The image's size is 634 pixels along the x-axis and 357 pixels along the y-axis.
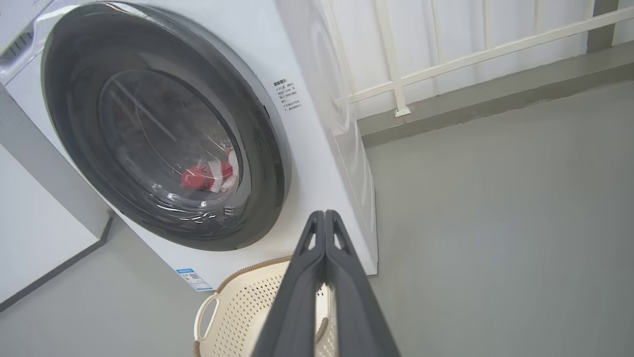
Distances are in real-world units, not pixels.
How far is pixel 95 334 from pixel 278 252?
76.8 centimetres

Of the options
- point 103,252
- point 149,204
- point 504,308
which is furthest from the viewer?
point 103,252

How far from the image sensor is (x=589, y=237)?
458 millimetres

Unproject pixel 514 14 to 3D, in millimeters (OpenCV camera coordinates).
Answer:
(746, -627, 870)

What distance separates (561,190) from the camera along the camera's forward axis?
57.0cm

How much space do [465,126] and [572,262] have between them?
0.681 metres

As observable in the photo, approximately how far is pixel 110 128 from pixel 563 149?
1131 mm

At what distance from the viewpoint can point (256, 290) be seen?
0.585 metres

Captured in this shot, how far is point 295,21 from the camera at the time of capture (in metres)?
0.357

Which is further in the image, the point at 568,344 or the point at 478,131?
the point at 478,131

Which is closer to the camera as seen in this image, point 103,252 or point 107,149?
point 107,149

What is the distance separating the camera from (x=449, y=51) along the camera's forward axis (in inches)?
38.56

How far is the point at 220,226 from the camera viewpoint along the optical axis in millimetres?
489

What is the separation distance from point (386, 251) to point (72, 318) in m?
1.236

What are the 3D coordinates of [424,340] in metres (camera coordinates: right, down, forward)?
(0.194, 0.287, 0.432)

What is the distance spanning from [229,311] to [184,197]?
0.277 meters

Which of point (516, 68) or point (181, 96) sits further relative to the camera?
point (516, 68)

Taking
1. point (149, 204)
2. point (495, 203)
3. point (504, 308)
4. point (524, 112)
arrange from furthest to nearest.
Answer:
point (524, 112), point (495, 203), point (149, 204), point (504, 308)

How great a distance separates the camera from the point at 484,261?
508 millimetres

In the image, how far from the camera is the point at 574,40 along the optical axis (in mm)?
912

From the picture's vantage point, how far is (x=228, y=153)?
0.545 meters

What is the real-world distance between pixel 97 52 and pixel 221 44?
0.193 meters

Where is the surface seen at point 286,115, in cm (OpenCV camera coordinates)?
(-4.6, -10.0, 37.4)
